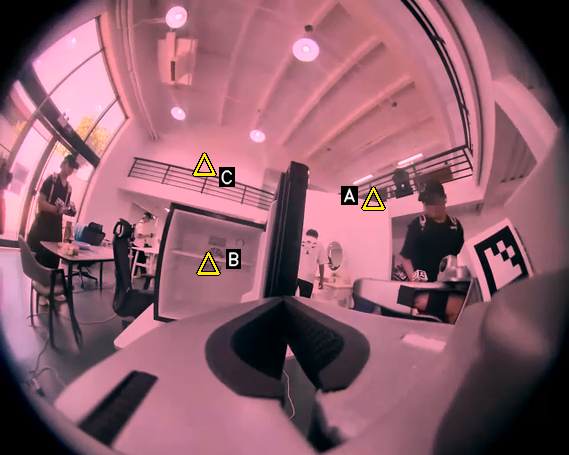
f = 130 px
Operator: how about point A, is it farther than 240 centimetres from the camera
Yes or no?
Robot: yes
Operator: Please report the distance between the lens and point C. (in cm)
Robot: 418 centimetres
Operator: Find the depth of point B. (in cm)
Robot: 63 centimetres
